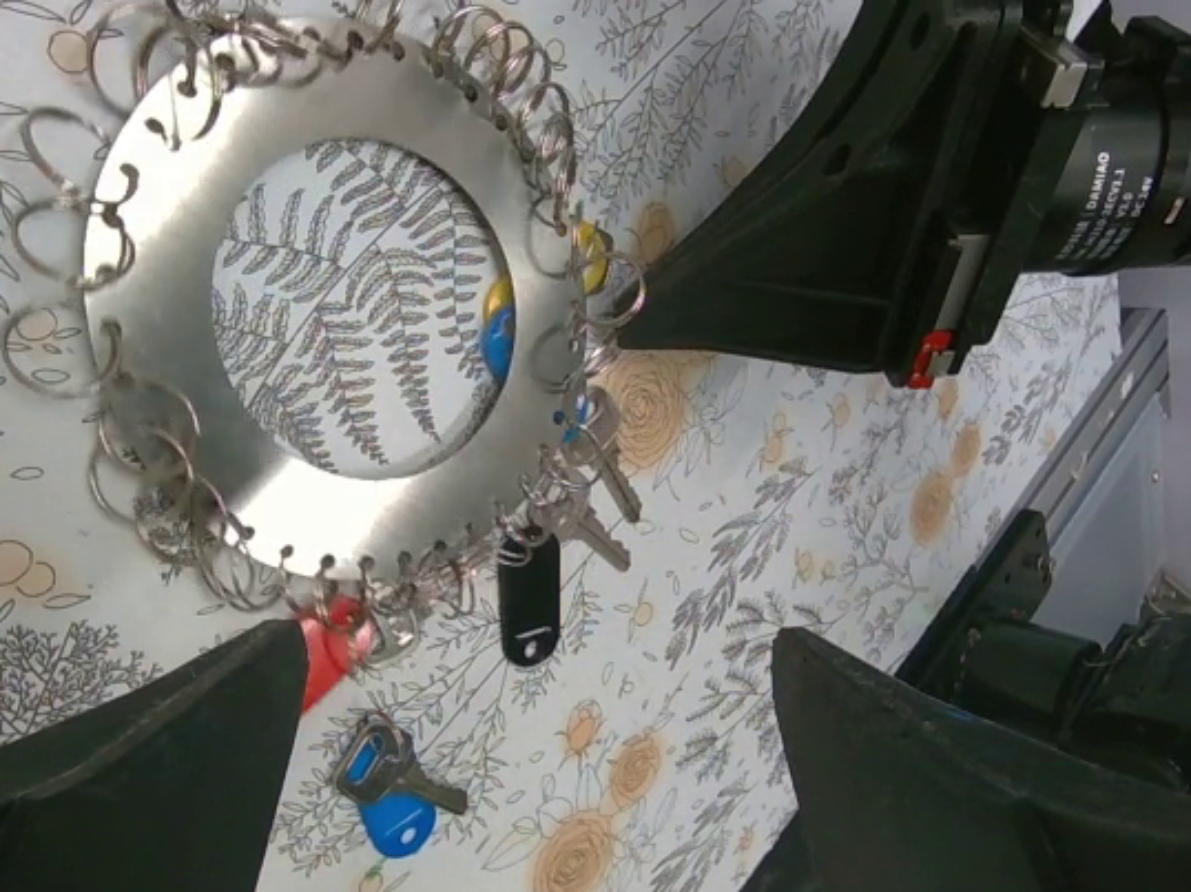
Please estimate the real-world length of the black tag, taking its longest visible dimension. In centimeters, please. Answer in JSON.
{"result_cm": 4.1}
